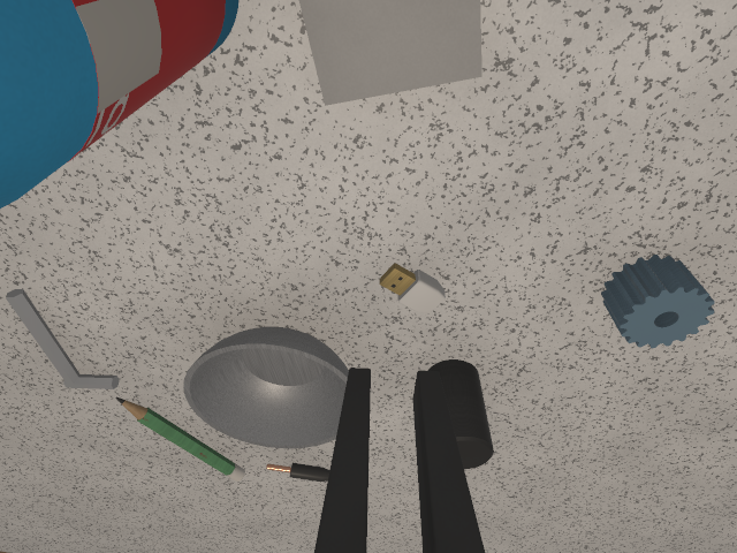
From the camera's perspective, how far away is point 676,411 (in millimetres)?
265

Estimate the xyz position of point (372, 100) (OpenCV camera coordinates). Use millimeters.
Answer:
(1, -63, 154)

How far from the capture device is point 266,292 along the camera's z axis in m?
0.21

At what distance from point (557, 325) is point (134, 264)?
211 mm

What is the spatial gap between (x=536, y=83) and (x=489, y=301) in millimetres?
101

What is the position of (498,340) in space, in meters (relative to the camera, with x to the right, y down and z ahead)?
(0.069, 0.034, 0.231)

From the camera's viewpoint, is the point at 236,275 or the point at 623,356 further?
the point at 623,356

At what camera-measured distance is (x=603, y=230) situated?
185 mm

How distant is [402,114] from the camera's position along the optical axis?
15.7 centimetres

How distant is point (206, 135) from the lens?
16.5cm

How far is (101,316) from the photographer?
23.0cm

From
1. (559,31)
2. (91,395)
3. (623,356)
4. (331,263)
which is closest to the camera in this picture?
(559,31)

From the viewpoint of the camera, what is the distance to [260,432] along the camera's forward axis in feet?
0.82

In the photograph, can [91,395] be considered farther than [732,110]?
Yes

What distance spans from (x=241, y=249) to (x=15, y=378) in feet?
0.62

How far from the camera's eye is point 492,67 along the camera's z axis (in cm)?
14.6

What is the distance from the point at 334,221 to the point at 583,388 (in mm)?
180

